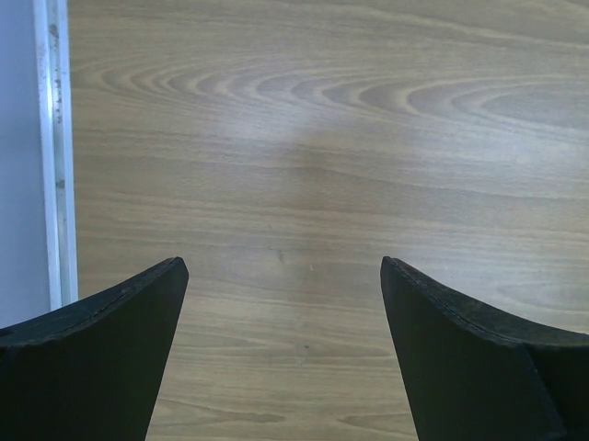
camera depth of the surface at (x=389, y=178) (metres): 0.28
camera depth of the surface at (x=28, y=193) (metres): 0.30
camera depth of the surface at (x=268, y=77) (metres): 0.27
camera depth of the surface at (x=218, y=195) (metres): 0.29
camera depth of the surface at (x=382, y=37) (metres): 0.26
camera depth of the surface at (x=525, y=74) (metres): 0.26
